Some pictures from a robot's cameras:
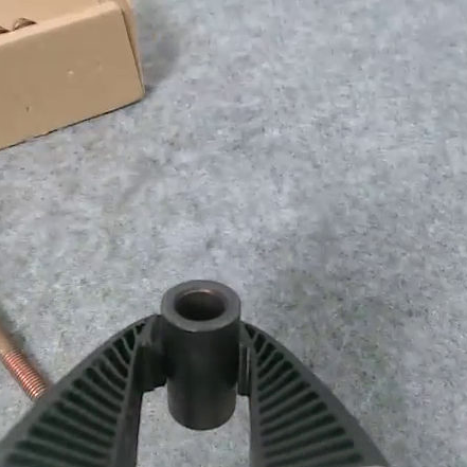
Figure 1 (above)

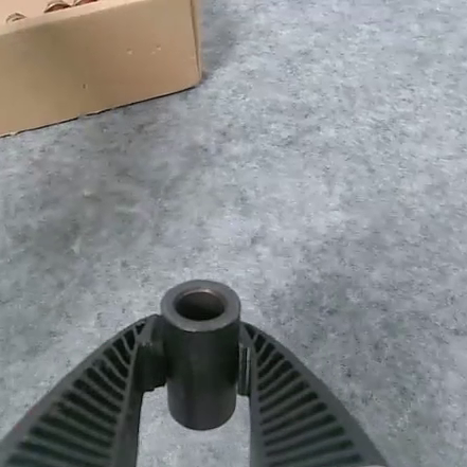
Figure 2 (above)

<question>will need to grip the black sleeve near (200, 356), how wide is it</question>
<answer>approx. 19 millimeters</answer>
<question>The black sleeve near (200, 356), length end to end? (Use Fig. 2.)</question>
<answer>approx. 41 millimeters</answer>
